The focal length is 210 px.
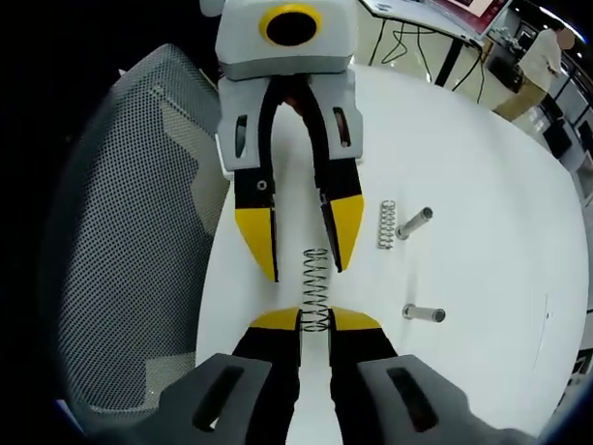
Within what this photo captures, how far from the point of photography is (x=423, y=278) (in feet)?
0.604

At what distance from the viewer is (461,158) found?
234 millimetres

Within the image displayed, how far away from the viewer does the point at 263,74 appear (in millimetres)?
94

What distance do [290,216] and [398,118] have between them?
0.757 feet

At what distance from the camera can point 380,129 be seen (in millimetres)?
254

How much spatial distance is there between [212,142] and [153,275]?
172 millimetres

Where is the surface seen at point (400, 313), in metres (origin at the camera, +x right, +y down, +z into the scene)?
(0.104, 0.094, 0.174)

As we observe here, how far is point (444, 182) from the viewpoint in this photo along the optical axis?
0.725 ft

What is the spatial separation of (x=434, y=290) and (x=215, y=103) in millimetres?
347

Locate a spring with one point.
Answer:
(317, 277)

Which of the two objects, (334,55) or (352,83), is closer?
(334,55)

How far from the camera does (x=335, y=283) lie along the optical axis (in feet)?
0.626

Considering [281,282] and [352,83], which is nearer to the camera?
[352,83]

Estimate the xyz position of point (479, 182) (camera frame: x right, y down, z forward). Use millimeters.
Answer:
(283, -62, 218)

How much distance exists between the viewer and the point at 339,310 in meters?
0.107

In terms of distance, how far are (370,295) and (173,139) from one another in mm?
261

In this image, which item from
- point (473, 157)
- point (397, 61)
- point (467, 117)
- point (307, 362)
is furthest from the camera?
point (397, 61)

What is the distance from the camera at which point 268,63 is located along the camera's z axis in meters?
0.084
